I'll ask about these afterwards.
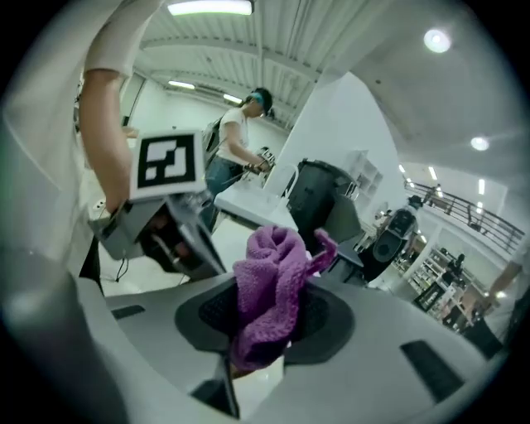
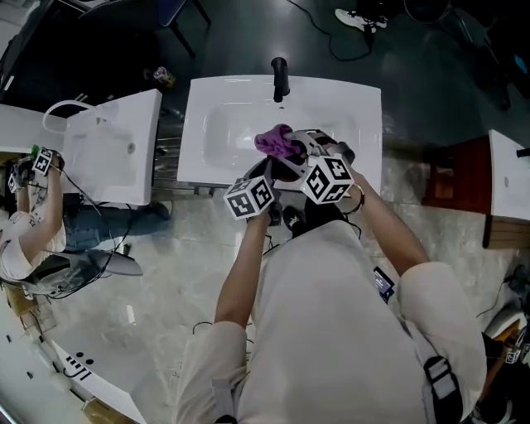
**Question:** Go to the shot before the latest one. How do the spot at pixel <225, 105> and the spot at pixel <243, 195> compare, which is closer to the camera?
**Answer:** spot at pixel <243, 195>

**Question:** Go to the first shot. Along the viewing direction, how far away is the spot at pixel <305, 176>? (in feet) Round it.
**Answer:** 4

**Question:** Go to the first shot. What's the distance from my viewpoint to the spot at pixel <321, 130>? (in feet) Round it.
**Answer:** 5

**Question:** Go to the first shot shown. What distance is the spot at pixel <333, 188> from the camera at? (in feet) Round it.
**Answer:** 3

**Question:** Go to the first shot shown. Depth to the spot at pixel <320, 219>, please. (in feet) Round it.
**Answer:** 4

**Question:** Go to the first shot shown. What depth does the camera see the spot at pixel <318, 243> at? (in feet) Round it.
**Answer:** 4

